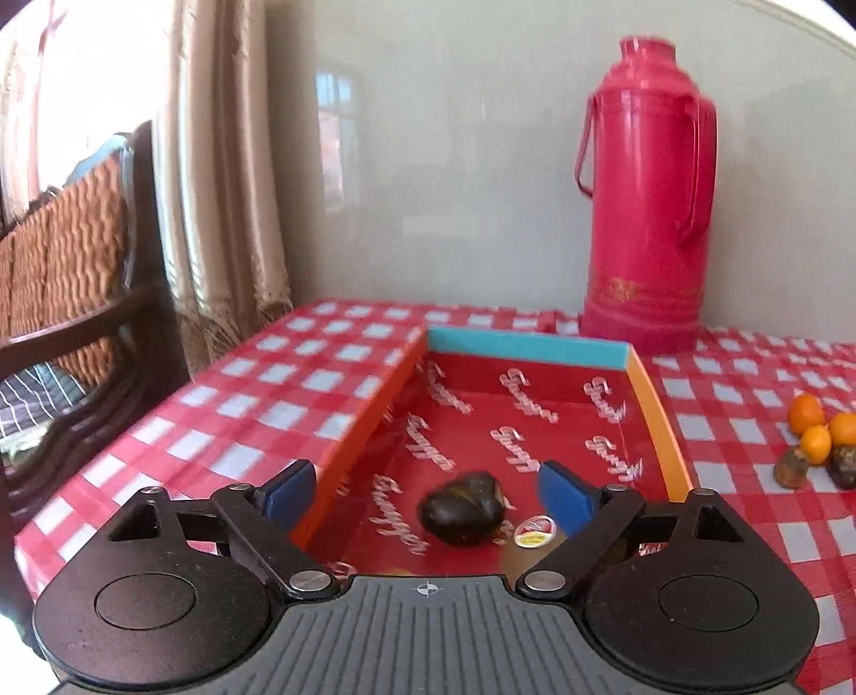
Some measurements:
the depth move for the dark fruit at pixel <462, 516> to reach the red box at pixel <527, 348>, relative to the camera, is farther
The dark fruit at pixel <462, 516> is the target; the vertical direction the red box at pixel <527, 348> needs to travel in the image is down.
